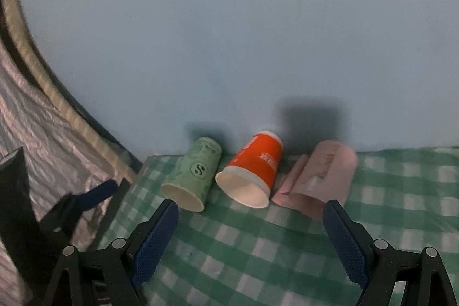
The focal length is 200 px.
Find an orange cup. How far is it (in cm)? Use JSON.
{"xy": [247, 179], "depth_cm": 25.5}
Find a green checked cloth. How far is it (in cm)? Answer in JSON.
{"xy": [243, 283], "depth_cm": 23.1}
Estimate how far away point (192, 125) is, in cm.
39.0
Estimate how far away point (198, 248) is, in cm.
29.2
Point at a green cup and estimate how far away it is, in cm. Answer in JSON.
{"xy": [188, 185], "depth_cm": 30.5}
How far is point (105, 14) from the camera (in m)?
0.20
